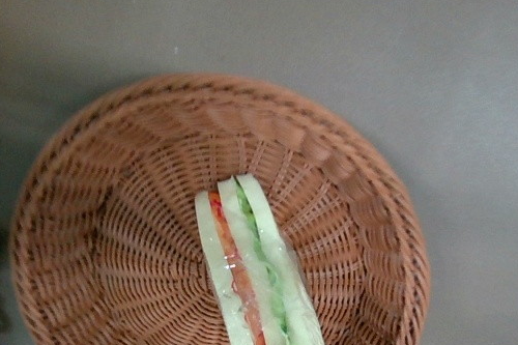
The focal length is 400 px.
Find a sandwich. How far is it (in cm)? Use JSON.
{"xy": [258, 297], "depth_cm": 23.0}
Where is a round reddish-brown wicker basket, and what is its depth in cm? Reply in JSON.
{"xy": [106, 289], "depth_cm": 32.9}
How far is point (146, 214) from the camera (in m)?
0.306
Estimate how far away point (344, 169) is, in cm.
26.0
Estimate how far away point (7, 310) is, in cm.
35.9
